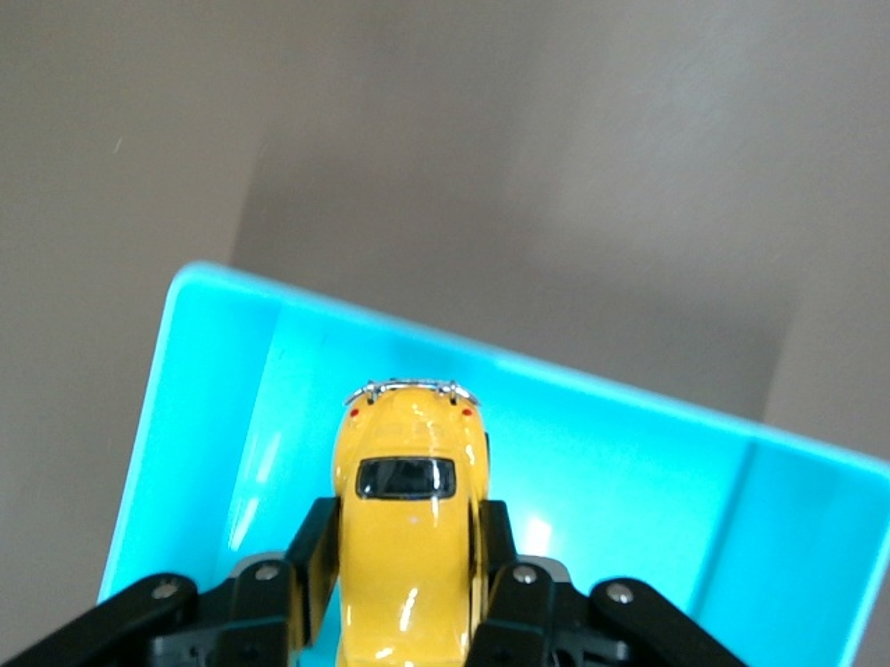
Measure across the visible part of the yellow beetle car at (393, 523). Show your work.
Actual span ≈ 3.7 cm
Edge pixels: (341, 523), (479, 523)
Span in pixels = 479 − 341 = 138 px
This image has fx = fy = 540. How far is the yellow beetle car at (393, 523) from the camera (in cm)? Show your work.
Depth = focal length × actual span ÷ span in pixels = 540 × 3.7 ÷ 138 = 14.5 cm
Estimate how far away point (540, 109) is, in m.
0.314
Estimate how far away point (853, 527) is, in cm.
23.2
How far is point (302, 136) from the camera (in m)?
0.328
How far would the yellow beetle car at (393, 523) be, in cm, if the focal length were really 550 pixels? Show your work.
Depth = focal length × actual span ÷ span in pixels = 550 × 3.7 ÷ 138 = 14.7 cm
